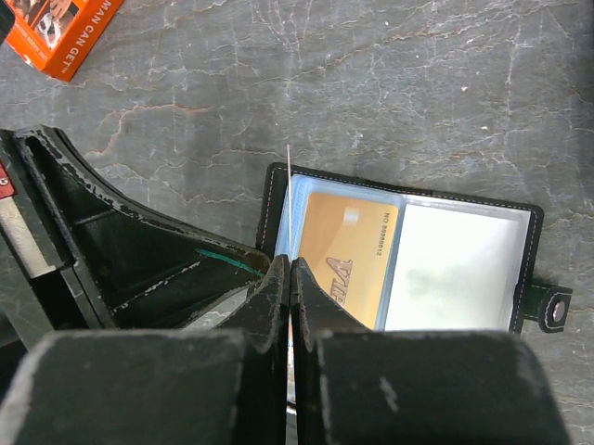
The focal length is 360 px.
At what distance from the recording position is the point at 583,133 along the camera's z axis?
0.192 meters

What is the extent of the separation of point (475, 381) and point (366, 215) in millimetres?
192

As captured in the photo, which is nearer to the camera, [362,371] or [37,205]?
[362,371]

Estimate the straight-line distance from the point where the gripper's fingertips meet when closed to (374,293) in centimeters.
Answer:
9.2

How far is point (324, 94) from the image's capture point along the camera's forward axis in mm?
236

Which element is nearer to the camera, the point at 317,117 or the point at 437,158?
the point at 437,158

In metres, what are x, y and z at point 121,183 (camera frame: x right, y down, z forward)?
(-0.139, -0.033, 0.288)

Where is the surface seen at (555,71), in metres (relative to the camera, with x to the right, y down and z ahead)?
(0.141, -0.083, 0.196)

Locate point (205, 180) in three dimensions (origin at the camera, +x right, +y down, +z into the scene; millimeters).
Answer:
(-65, -32, 264)

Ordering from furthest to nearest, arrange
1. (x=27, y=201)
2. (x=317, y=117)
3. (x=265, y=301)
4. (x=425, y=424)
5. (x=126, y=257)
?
(x=317, y=117) → (x=126, y=257) → (x=27, y=201) → (x=265, y=301) → (x=425, y=424)

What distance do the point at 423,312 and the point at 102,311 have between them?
17.2 centimetres

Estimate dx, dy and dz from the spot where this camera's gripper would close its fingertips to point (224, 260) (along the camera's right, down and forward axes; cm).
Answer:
(-3.4, 0.1, 3.3)

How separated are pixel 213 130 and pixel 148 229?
12.3cm

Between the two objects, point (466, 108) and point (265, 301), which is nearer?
point (265, 301)

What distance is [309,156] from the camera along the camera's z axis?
0.239 meters

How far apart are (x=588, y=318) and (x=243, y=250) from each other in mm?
186

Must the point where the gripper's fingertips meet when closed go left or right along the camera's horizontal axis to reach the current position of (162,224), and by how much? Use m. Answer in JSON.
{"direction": "left", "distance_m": 0.057}

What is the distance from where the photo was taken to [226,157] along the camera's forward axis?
10.18 inches

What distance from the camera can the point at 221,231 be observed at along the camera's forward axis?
0.260 metres

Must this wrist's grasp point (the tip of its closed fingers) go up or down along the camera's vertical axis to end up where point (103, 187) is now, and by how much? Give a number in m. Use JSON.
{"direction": "up", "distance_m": 0.032}

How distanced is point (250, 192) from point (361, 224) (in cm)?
8.1

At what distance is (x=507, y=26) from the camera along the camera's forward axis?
0.203 metres

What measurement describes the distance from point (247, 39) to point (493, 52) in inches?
6.20

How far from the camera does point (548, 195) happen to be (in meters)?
0.197

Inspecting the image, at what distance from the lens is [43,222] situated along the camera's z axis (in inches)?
4.96

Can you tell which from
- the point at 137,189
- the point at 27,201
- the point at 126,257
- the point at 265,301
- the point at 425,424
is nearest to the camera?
the point at 425,424

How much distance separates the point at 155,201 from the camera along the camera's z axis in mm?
278
